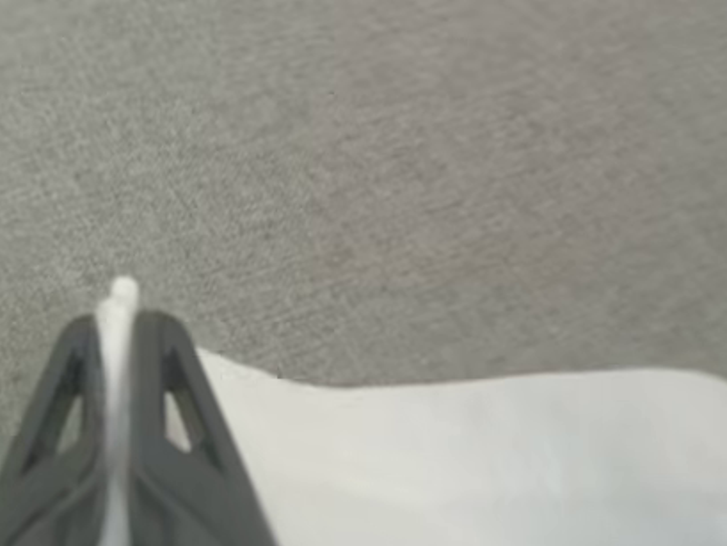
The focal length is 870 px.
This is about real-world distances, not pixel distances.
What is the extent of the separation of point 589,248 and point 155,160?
7.8cm

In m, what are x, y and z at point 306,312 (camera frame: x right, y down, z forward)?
(-0.009, 0.006, 0.142)

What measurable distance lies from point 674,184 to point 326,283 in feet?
0.244

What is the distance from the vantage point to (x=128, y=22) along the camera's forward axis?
0.174 metres

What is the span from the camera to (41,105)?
0.154m

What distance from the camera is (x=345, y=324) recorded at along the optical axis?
14.3 cm

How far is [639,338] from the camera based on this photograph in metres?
0.159

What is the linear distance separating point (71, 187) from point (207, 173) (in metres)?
0.024

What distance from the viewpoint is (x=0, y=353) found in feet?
0.397

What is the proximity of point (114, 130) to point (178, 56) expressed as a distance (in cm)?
2.5

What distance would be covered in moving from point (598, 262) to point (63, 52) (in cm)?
10.6

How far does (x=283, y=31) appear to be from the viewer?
0.183 metres

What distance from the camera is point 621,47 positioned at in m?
0.204

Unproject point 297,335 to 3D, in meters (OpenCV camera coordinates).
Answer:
(-0.010, 0.010, 0.139)

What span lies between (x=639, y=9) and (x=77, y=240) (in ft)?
0.457

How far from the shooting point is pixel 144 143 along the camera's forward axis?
0.154 m

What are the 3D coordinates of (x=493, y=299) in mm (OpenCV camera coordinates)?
(21, 5, 155)

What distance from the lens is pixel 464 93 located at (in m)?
0.183
